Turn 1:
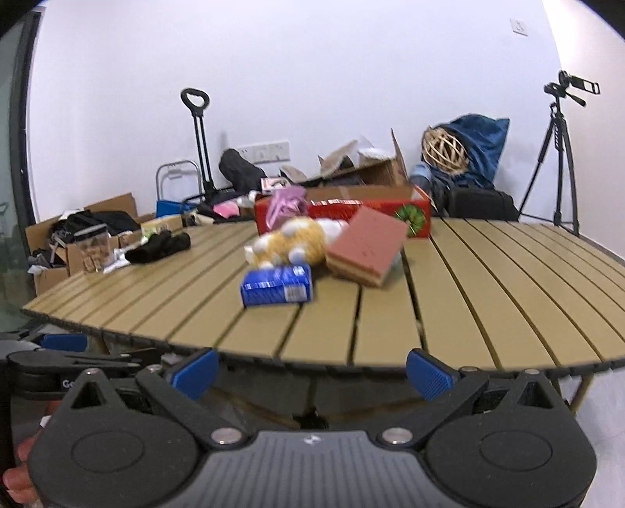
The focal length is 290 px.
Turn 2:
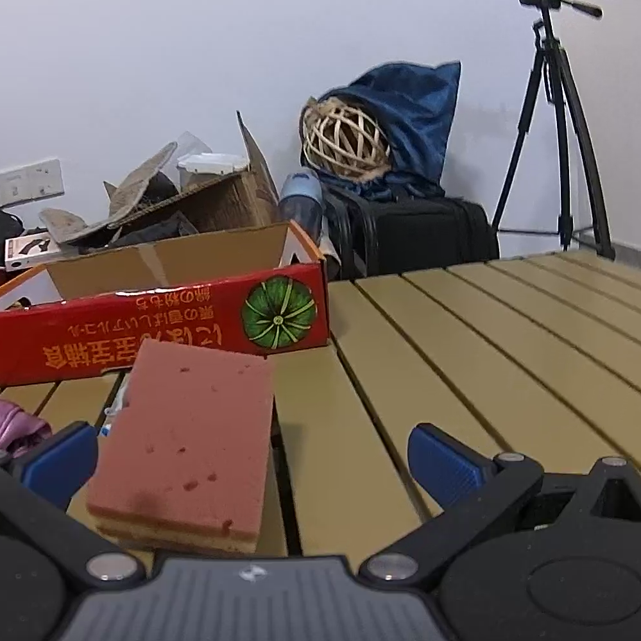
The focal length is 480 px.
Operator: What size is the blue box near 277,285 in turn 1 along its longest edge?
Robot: 7.8 centimeters
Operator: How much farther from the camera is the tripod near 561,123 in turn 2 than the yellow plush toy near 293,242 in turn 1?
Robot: 47.7 centimeters
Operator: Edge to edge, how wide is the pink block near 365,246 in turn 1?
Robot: 7.6 centimeters
